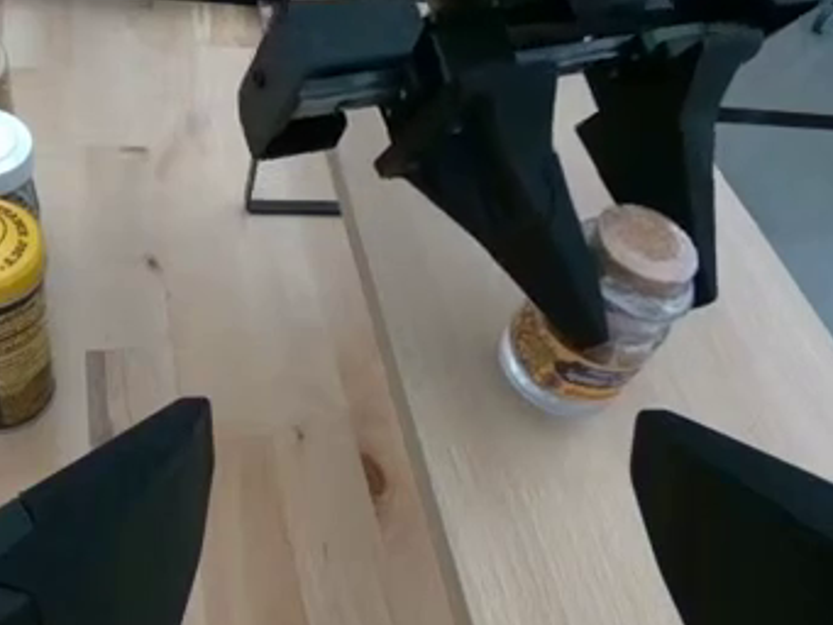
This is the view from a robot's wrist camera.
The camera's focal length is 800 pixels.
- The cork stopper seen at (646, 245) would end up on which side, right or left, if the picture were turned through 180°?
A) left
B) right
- A)
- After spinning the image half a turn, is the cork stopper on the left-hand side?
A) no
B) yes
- B)
